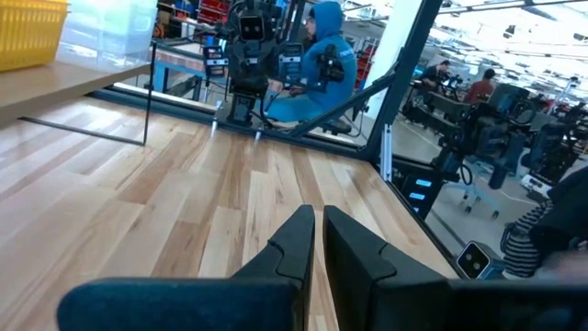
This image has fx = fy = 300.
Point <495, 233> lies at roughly 276.5 centimeters from the camera.
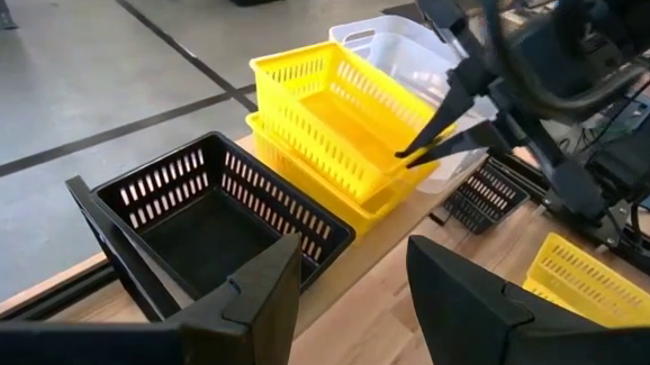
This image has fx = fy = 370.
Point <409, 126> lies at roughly 37.2 centimeters from the camera.
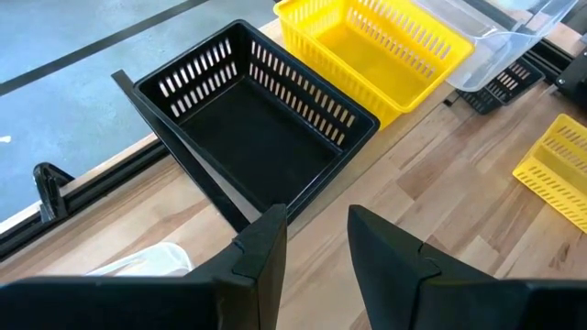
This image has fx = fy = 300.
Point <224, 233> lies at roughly 37.9 centimeters from the camera.
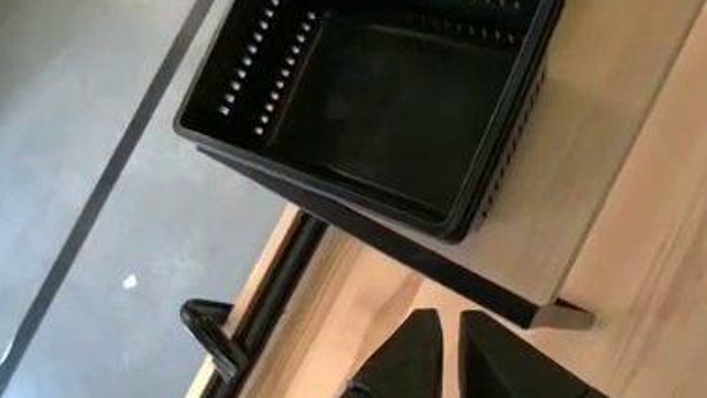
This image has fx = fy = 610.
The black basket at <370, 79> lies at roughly 34.2 centimeters from the camera.
